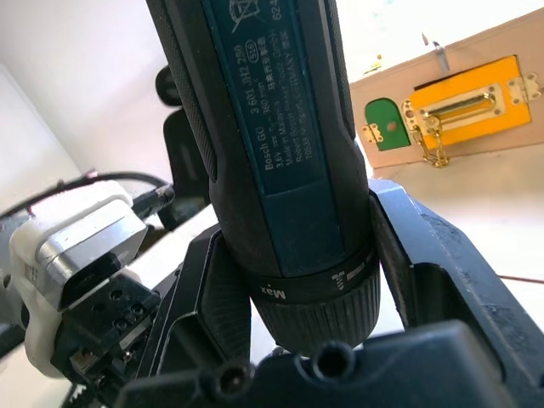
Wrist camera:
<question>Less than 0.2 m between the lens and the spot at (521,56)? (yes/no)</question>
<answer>no</answer>
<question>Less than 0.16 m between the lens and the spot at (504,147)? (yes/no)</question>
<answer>no</answer>
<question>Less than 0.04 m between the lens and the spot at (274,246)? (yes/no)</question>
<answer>no</answer>
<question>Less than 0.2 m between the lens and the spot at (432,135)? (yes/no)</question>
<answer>no</answer>
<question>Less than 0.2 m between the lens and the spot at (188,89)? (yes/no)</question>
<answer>yes</answer>
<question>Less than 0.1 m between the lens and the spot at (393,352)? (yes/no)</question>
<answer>yes</answer>
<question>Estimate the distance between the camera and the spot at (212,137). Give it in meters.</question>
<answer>0.064 m</answer>
